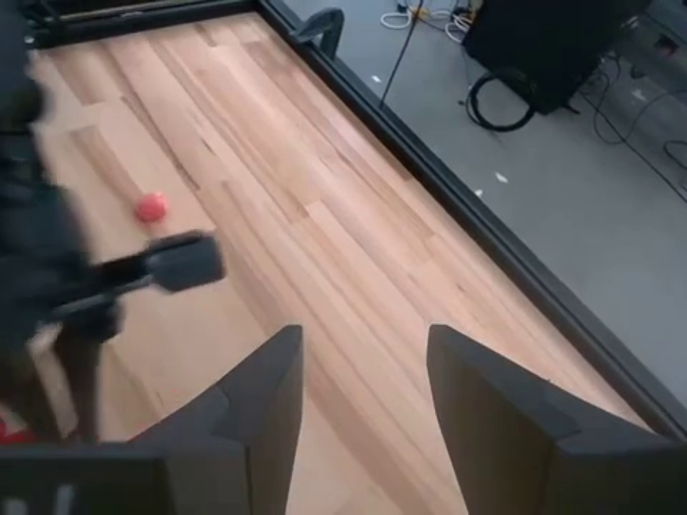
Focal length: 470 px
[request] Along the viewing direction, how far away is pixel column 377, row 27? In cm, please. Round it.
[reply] 238
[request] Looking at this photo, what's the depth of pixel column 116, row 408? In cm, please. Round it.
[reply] 35
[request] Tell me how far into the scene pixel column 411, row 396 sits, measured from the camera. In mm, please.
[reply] 426
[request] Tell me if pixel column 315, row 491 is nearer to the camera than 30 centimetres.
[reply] no
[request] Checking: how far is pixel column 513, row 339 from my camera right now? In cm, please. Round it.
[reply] 50
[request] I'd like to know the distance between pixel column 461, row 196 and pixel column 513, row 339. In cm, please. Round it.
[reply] 18
